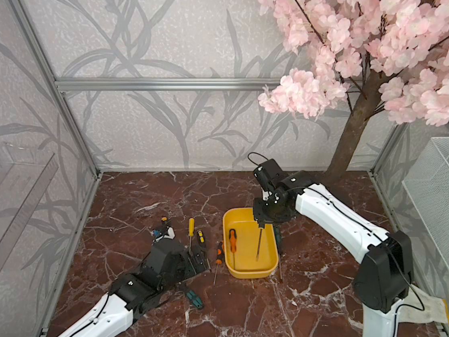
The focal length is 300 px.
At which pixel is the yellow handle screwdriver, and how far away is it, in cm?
(191, 223), 104.7 cm
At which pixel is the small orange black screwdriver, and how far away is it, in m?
(220, 246), 0.985 m
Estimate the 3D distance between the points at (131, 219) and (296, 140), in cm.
70.0
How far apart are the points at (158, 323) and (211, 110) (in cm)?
71.7
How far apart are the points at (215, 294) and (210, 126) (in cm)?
60.1
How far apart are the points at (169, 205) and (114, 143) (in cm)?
33.7
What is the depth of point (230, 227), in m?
1.037
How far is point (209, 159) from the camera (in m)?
1.231
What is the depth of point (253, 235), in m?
1.020
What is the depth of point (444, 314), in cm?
85.5
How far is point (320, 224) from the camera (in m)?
0.601
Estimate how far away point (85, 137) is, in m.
1.132
